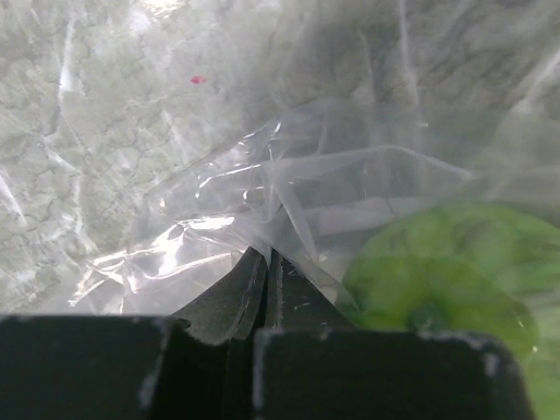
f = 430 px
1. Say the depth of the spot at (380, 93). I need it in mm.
That's 117 mm.
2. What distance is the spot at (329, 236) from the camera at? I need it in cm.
About 14.8 cm.
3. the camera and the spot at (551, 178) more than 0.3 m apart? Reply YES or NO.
NO
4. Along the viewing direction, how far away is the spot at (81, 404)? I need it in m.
Depth: 0.031 m.
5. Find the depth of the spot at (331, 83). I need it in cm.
I'd estimate 11.8 cm.
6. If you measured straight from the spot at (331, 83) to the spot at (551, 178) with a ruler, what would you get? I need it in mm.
Close to 73 mm.
